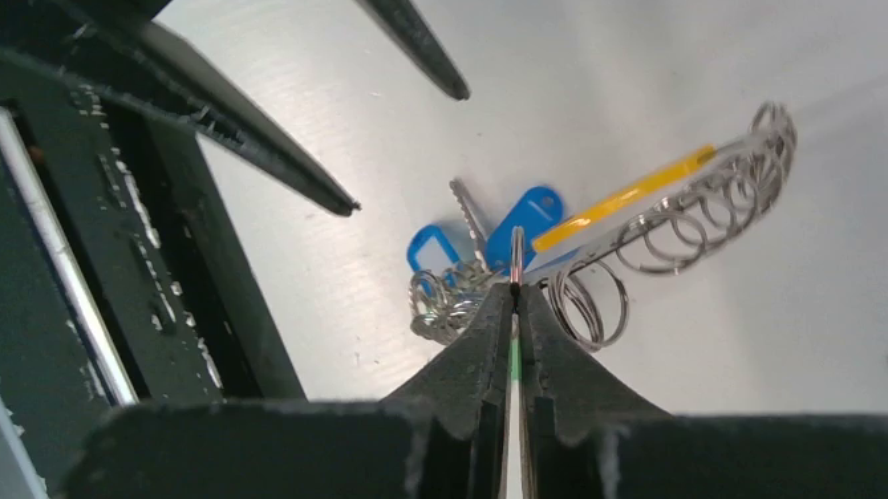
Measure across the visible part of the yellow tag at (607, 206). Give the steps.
Physical span ≈ 9.6 cm
Edge pixels: (532, 246), (715, 150)
Span in the image = √((715 − 532)² + (246 − 150)²) = 207 px
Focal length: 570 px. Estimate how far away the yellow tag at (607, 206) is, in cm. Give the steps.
Distance = focal length × physical span / span in the image = 570 × 9.6 / 207 = 26.4 cm
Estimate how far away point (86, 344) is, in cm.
30.0
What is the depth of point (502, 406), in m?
0.07
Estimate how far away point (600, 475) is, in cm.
3.2
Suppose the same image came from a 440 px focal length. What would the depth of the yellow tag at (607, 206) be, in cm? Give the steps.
Distance = focal length × physical span / span in the image = 440 × 9.6 / 207 = 20.4 cm
